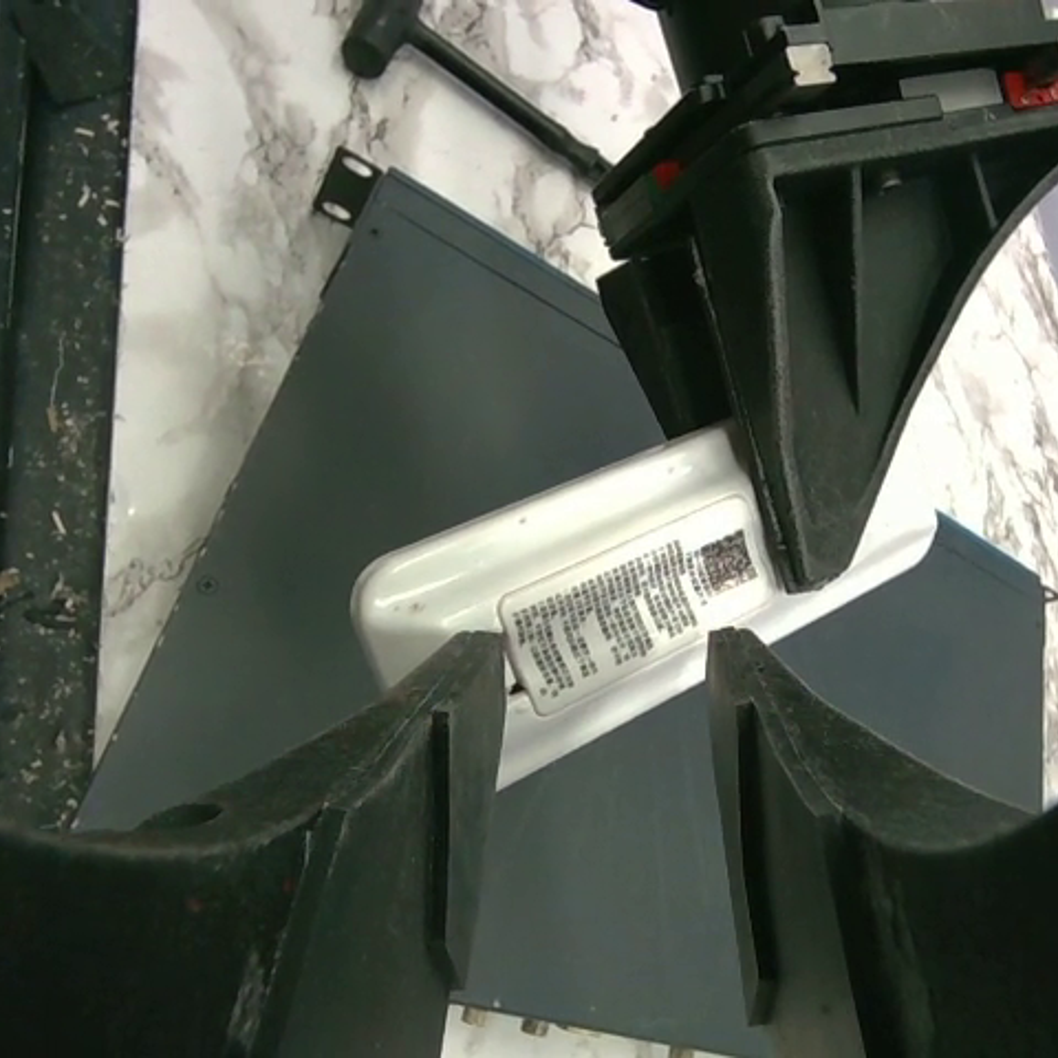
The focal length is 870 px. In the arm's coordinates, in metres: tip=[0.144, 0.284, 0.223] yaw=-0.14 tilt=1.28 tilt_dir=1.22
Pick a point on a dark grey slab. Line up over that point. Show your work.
Dark grey slab: pixel (461, 380)
Spot straight below the gripper: (572, 659)
Error right in the picture ≈ 0.036 m (measured parallel to the ground, though from here the point appears left of the landing spot)
Error up in the picture ≈ 0.142 m
Picture right, in the arm's axes = (cos(yaw), sin(yaw)) = (cos(-0.14), sin(-0.14)) = (0.990, -0.140)
Picture up, in the arm's axes = (-sin(yaw), cos(yaw)) = (0.140, 0.990)
Move = error right × picture right + error up × picture up = 0.036 × (0.990, -0.140) + 0.142 × (0.140, 0.990) = (0.056, 0.136) m
Target = tip + move = (0.144, 0.284) + (0.056, 0.136) = (0.200, 0.420) m
Length of the move = √(0.056² + 0.136²) = 0.147 m
Lined up before the move (within 0.02 m)? 0.147 ≥ 0.02, so no
